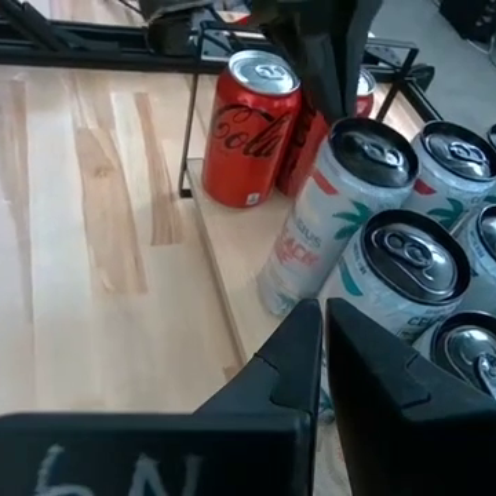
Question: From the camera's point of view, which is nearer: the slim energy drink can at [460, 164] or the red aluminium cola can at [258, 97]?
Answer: The nearer one is the slim energy drink can.

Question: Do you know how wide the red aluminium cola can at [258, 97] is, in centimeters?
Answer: That'd be about 6.1 centimeters.

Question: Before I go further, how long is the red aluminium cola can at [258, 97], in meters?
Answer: 0.127 meters.

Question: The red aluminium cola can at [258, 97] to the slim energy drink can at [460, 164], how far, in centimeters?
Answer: I get 14.2 centimeters.

